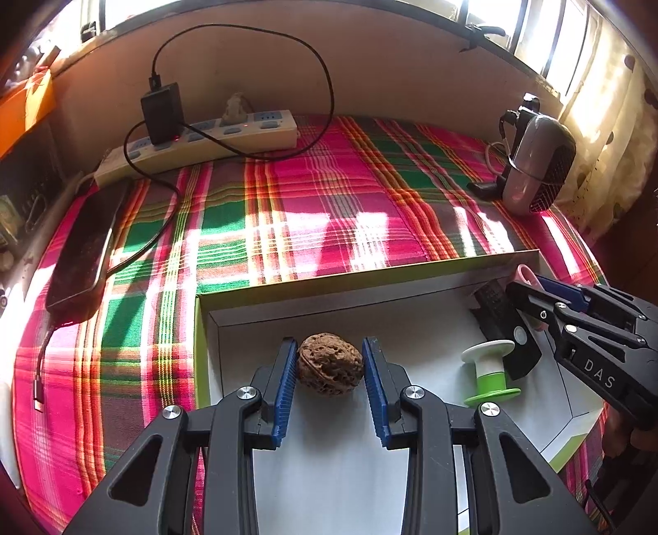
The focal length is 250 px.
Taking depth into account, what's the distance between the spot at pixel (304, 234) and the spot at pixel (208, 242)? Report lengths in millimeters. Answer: 70 millimeters.
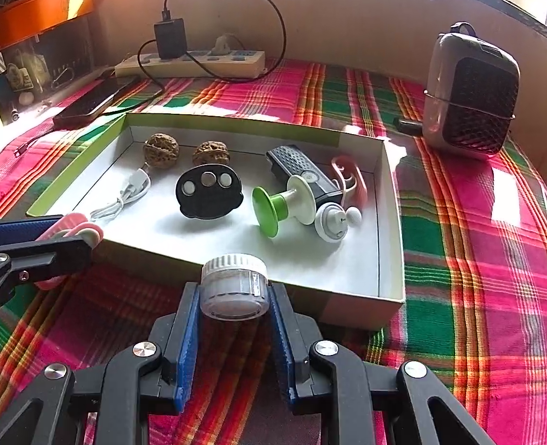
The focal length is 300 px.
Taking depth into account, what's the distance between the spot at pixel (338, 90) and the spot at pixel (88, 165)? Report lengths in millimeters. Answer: 337 millimeters.
